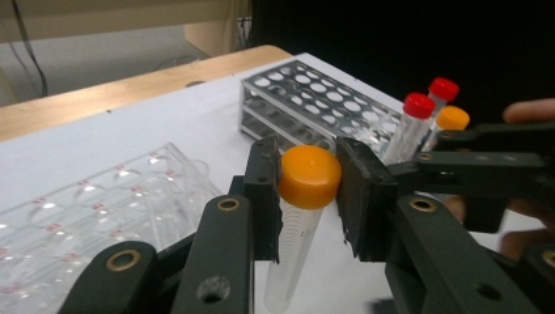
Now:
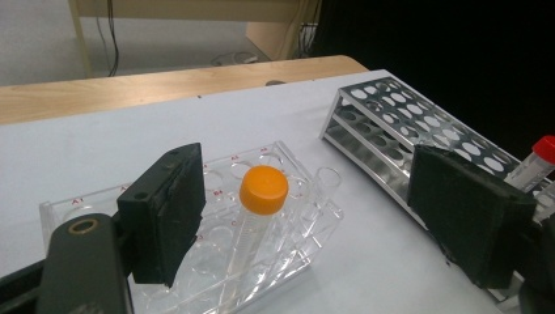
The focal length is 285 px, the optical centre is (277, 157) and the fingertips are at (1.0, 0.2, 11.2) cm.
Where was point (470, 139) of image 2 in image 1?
[370, 106]
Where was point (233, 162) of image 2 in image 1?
[120, 173]
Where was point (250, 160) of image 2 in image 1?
[137, 167]
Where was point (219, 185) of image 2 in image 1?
[101, 198]
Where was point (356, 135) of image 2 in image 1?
[267, 123]
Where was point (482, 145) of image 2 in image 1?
[382, 110]
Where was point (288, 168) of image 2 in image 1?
[178, 168]
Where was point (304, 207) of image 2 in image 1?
[193, 204]
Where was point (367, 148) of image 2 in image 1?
[279, 133]
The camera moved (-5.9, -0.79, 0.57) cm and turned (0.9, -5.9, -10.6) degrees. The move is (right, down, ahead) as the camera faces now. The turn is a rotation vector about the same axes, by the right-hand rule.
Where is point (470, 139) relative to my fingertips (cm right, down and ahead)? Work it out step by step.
Match in image 1: (370, 106)
Lens distortion: small
With the camera's turn undone = (370, 106) rotated by (-0.9, 5.9, 10.6) degrees = (411, 130)
Shift in x = 411 - 470 = -59 px
Pixels from centre = 411 - 277 = 134 px
Depth = (focal length * move right - pixels from centre * move ahead) / shift = (285 * (-5.9) - 134 * 0.57) / (-59) = (-1681.5 - 76.38) / (-59) = -1757.88 / (-59) = 29.8 cm
Right of the camera ~ 20.4 cm
Down from the camera ~ -1.9 cm
From the fingertips = (right, down, depth) - fingertips = (20.4, -1.9, 29.8) - (1.0, 0.2, 11.2) = (19.4, -2.1, 18.6) cm
Between the fingers? no
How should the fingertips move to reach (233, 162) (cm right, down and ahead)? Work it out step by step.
Match in image 1: (120, 173)
Lens distortion: small
With the camera's turn undone = (120, 173) rotated by (-0.9, 5.9, 10.6) degrees = (156, 151)
Shift in x = 156 - 233 = -77 px
Pixels from centre = 156 - 277 = -121 px
Depth = (focal length * move right - pixels from centre * move ahead) / shift = (285 * (-5.9) - (-121) * 0.57) / (-77) = (-1681.5 - (-68.97)) / (-77) = -1612.53 / (-77) = 20.9 cm
Right of the camera = (x - centre x) * depth / focal length = (233 - 277) * 20.9 / 285 = -3.2 cm
Down from the camera = (y - centre y) * depth / focal length = (162 - 157) * 20.9 / 285 = 0.4 cm
From the fingertips = (right, down, depth) - fingertips = (-3.2, 0.4, 20.9) - (1.0, 0.2, 11.2) = (-4.2, 0.2, 9.7) cm
Between the fingers? no
